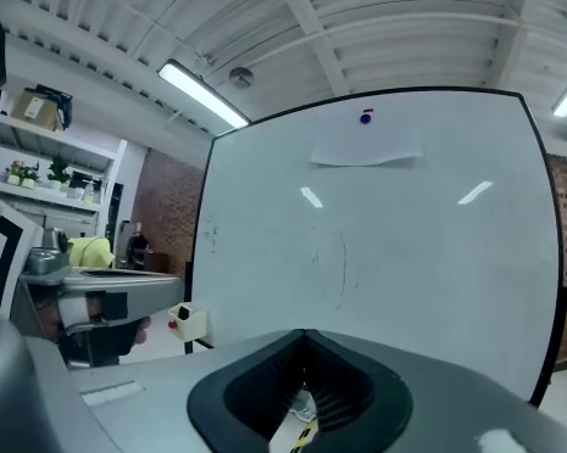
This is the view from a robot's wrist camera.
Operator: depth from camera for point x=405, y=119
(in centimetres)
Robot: 40.3
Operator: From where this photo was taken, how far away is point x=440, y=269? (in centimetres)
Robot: 30.7
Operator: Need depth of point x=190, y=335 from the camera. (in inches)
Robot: 22.0
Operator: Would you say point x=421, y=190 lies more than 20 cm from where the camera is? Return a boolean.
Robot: true
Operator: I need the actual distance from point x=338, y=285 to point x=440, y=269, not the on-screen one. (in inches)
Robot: 9.5
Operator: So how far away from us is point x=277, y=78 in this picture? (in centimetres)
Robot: 158.8
